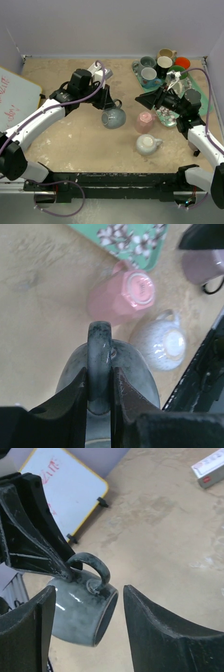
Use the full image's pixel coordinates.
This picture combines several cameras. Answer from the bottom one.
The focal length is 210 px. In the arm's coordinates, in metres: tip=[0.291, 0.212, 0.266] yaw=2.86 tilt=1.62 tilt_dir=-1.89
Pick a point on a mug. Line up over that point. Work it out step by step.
Mug: at (81, 614)
Going straight down, the gripper lands at: (204, 670)
Offset right in the image ≈ -0.069 m
Offset up in the image ≈ 0.032 m
Image right, in the arm's axes = (cos(yaw), sin(yaw)) = (cos(2.86), sin(2.86)) = (-0.961, 0.278)
Image up, in the arm's axes = (-sin(yaw), cos(yaw)) = (-0.278, -0.961)
Move = offset right · image right + offset up · image up = -0.069 · (-0.961, 0.278) + 0.032 · (-0.278, -0.961) = (0.057, -0.050) m
Target = tip + move = (0.291, 0.212) + (0.057, -0.050) = (0.348, 0.162) m
Length of the move = √(0.057² + (-0.050)²) = 0.076 m
Lined up before moving (within 0.02 m)? 0.076 ≥ 0.02, so no
